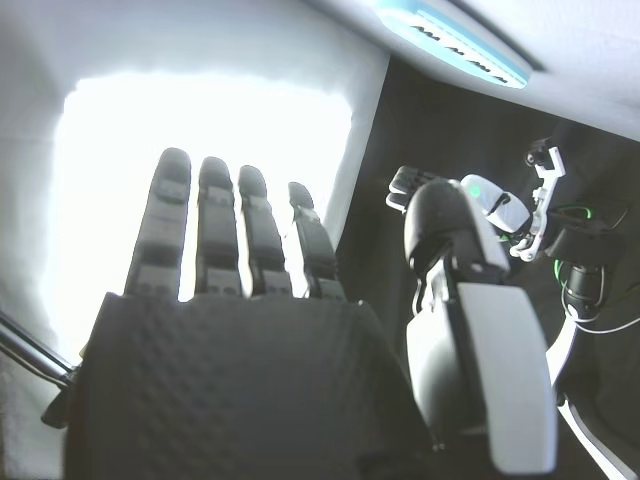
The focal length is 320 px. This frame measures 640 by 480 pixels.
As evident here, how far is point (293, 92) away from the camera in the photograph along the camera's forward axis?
1.653ft

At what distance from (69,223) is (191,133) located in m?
0.177

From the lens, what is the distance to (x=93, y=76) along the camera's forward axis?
299 mm

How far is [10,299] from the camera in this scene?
33.7cm

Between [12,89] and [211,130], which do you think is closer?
[12,89]

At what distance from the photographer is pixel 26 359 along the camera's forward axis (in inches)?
14.18

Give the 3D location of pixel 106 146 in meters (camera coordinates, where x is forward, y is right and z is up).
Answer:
(0.336, -0.234, 0.121)

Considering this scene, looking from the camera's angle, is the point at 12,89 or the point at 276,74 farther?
the point at 276,74

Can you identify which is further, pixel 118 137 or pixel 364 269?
pixel 364 269

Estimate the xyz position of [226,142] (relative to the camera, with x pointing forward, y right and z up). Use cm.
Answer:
(44.8, -13.5, 16.3)

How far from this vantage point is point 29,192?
11.93 inches

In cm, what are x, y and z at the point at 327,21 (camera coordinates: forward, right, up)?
(50.1, 1.0, 38.2)

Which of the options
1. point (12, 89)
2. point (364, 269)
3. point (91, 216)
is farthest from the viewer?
point (364, 269)

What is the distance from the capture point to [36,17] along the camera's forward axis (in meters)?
0.250

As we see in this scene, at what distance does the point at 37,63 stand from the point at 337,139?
1.560 feet

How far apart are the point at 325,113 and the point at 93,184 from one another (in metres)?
0.399

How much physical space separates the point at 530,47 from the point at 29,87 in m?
0.503

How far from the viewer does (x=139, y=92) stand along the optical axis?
338 millimetres

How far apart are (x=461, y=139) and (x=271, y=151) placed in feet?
1.855

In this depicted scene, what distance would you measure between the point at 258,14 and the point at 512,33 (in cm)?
30.7

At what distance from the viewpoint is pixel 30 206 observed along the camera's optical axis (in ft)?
1.014

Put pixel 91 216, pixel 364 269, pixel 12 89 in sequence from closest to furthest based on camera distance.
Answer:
pixel 12 89
pixel 91 216
pixel 364 269

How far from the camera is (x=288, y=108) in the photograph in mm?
510
